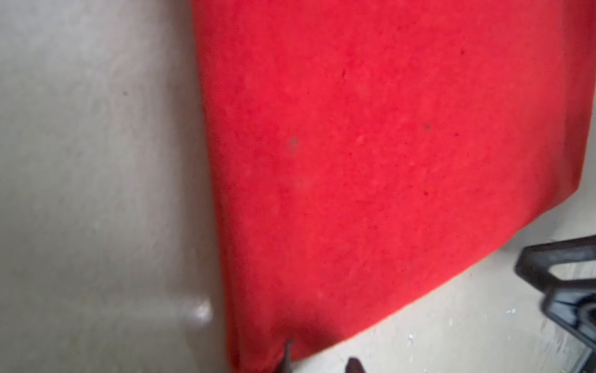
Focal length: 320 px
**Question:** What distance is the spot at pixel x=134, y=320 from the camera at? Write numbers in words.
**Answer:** seven centimetres

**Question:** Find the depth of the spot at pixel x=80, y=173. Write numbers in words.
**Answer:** six centimetres

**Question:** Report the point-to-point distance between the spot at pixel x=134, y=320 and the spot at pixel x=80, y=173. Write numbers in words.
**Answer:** three centimetres

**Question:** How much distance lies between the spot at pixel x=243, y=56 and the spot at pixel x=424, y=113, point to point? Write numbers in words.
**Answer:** six centimetres

